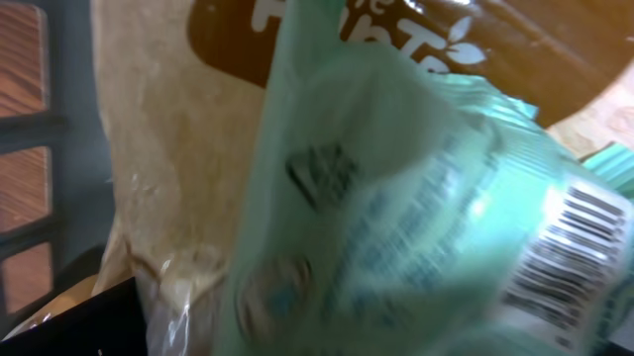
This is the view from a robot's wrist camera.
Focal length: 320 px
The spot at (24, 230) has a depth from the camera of 3.9 inches.
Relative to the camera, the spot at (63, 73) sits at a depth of 3.5 inches.
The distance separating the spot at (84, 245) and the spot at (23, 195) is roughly 1.0 inches.
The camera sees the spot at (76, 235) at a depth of 4.3 inches.
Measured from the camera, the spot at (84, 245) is 4.4 inches away.
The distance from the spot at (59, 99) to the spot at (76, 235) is 1.8 inches.
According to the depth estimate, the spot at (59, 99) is 3.6 inches from the camera.
